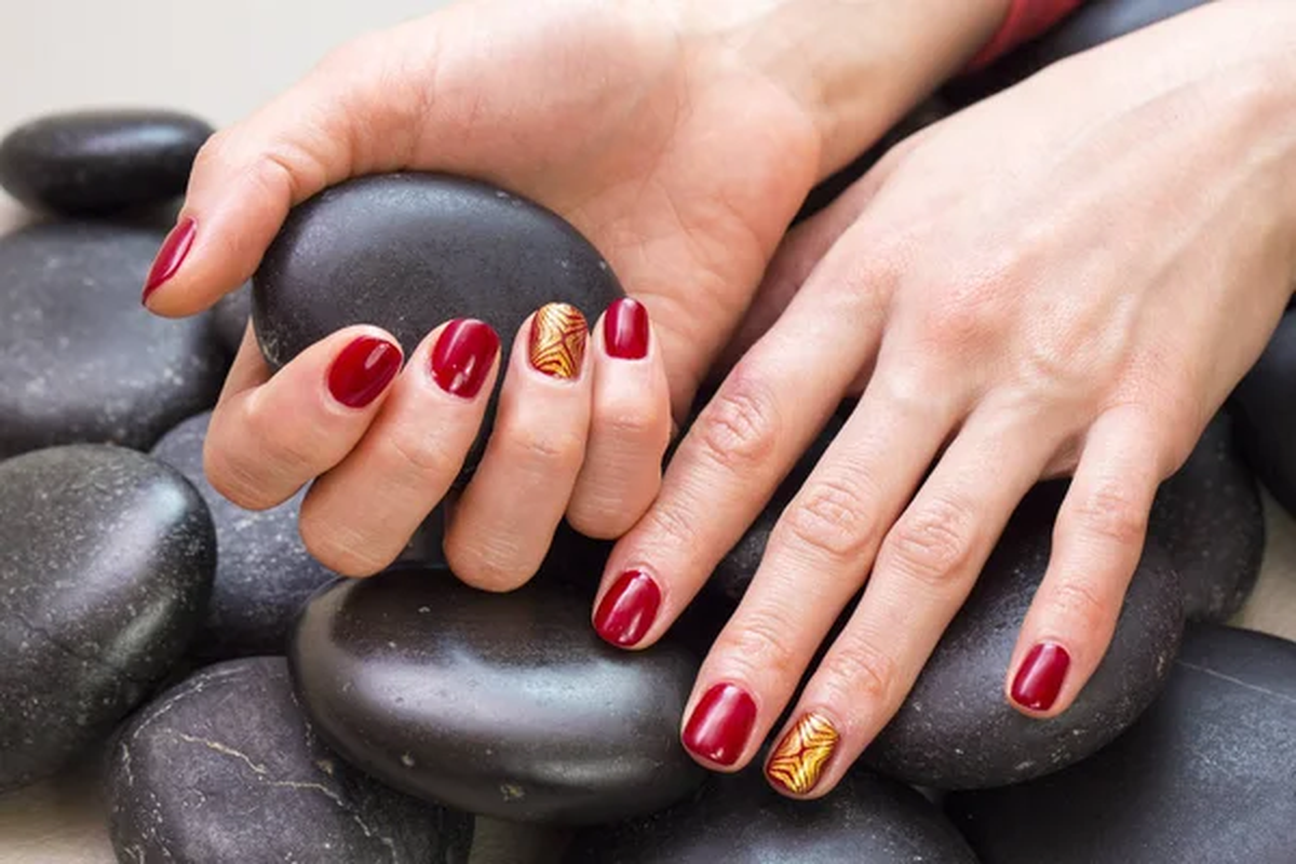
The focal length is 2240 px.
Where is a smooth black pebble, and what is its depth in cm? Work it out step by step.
Position in the image: (493, 696)
Endpoints: (294, 644), (700, 770)
Span in pixels = sqrt((700 - 294)**2 + (770 - 644)**2) = 425 px
True span ~ 8.0 cm
Distance from the camera = focal length * true span / span in pixels = 2240 * 8.0 / 425 = 42.2 cm
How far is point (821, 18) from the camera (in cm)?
54.2
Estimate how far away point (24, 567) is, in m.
0.46
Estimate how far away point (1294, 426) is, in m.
0.51
